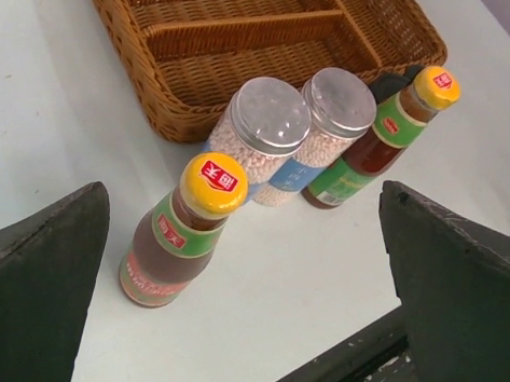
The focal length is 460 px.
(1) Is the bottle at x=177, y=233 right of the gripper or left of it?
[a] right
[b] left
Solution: [b]
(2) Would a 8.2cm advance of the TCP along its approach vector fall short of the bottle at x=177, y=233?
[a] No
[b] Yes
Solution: [a]
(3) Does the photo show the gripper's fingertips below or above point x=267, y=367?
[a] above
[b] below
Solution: [a]
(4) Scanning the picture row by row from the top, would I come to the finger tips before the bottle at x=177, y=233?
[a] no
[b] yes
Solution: [b]
